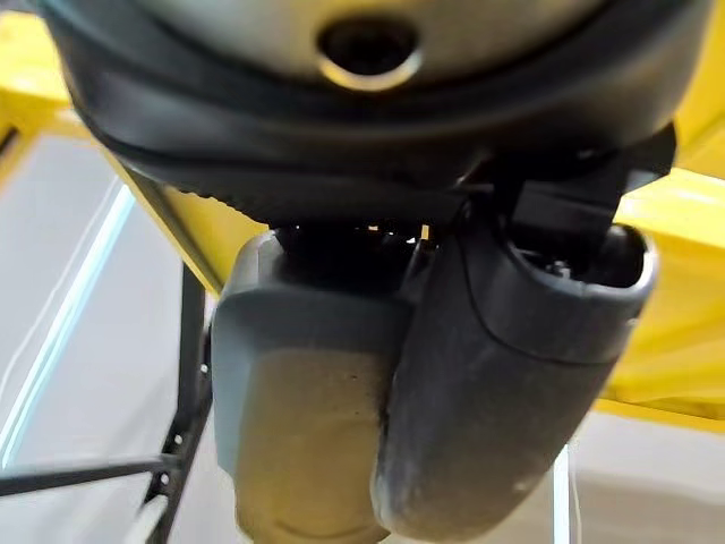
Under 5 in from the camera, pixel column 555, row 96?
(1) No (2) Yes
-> (2)
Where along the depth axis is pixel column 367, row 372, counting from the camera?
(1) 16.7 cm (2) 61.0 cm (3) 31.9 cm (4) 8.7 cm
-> (4)
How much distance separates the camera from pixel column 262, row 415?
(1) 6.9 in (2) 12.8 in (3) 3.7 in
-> (3)
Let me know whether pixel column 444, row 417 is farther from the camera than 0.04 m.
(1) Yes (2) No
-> (1)
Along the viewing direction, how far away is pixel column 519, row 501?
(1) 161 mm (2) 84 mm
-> (2)
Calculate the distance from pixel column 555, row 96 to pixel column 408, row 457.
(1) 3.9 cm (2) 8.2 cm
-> (2)
